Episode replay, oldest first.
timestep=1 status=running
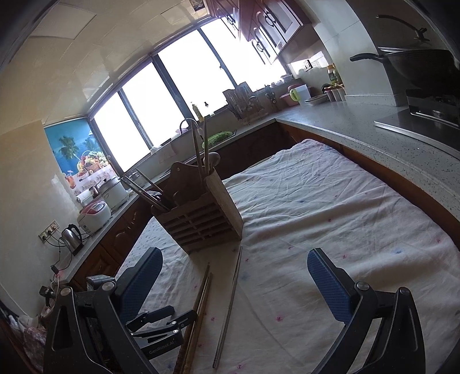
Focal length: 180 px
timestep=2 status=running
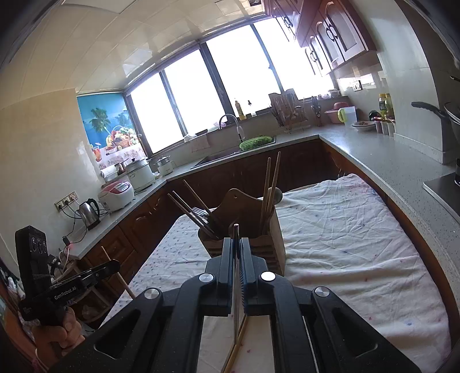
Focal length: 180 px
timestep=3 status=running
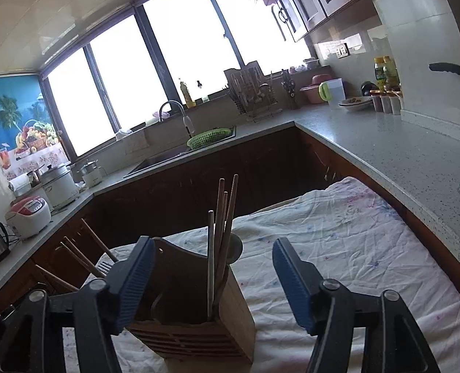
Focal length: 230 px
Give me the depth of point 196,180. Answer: 133.1 cm
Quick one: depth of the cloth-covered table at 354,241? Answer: 35.3 cm
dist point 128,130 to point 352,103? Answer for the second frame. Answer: 274.2 cm
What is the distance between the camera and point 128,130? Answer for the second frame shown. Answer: 201.3 cm
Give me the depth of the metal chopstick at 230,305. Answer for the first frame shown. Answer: 22.0 cm
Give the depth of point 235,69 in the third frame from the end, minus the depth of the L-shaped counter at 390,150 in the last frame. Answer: 117.5 cm
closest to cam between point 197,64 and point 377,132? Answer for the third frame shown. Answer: point 377,132
